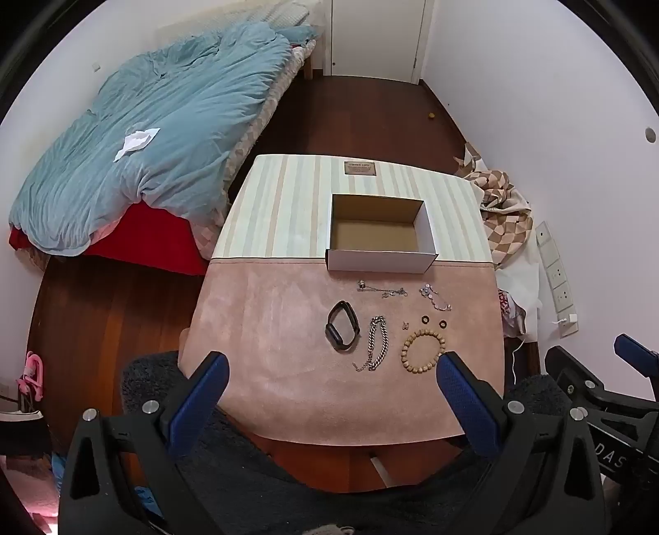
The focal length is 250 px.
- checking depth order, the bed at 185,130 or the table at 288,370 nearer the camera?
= table
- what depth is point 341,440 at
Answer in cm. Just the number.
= 31.7
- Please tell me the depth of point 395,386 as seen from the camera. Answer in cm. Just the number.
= 35.2
